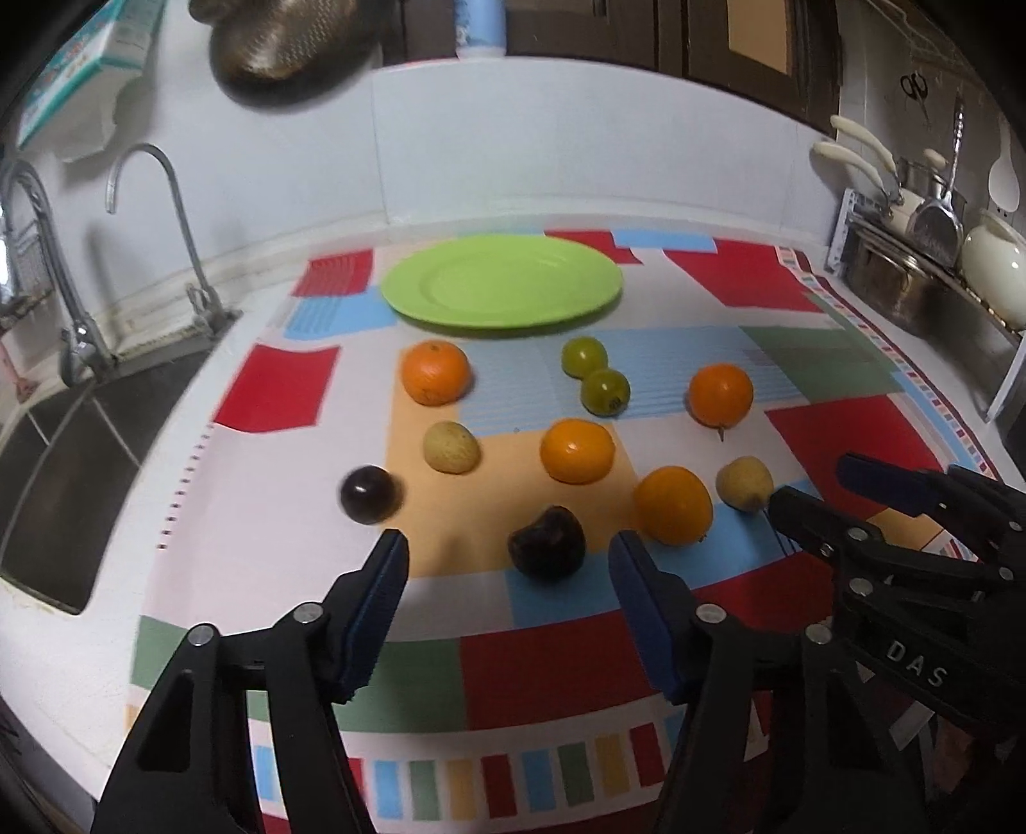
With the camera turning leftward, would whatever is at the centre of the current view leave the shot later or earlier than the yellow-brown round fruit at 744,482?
later
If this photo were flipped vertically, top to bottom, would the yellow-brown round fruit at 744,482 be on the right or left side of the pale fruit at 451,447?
right
